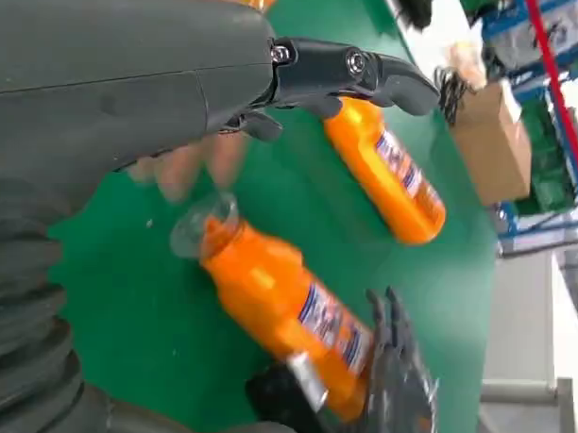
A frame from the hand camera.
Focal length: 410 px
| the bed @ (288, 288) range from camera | No bed visible. |
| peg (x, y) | Peg not visible. |
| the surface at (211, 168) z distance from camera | 42.0 centimeters. |
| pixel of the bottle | (284, 312) |
